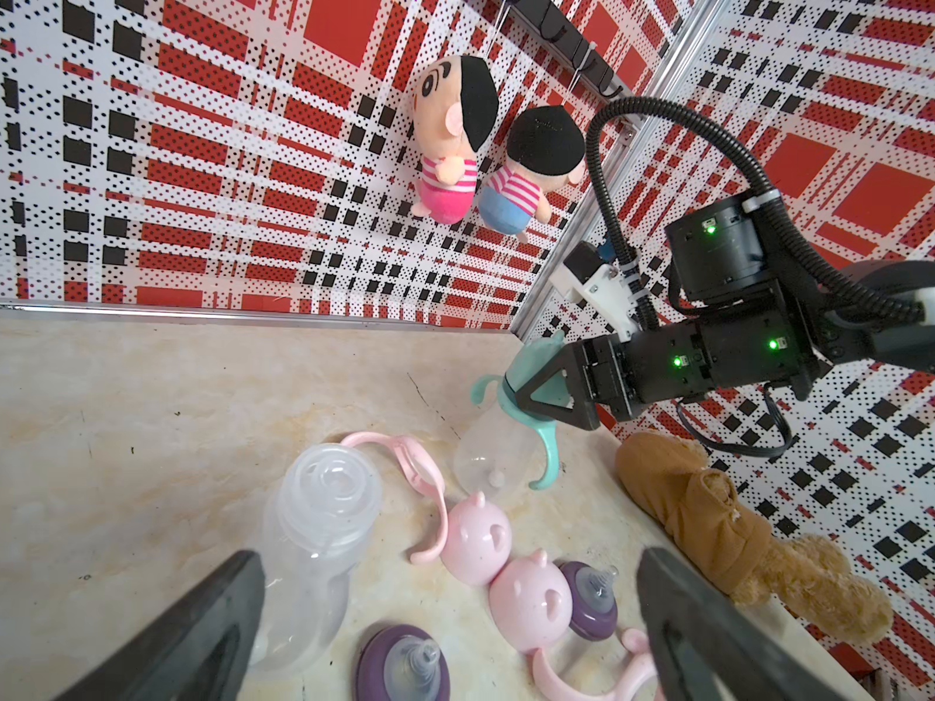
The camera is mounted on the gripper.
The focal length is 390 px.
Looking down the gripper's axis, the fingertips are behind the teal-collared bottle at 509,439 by 25.8 cm.
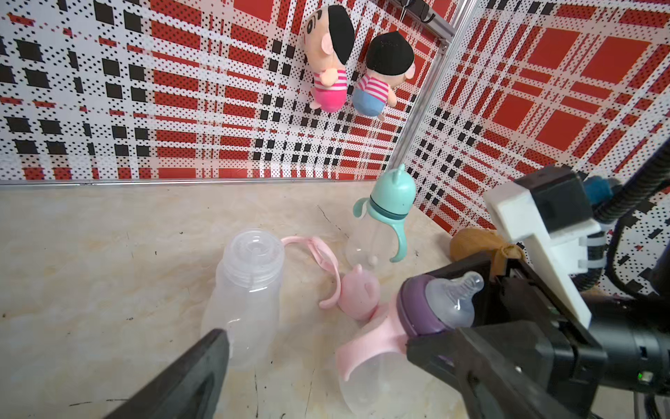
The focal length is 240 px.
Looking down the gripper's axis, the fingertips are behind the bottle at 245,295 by 8.6 cm.
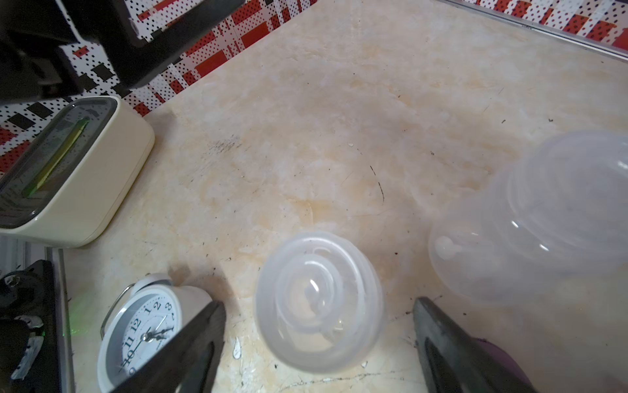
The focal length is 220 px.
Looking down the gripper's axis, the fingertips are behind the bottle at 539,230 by 2.2 cm.
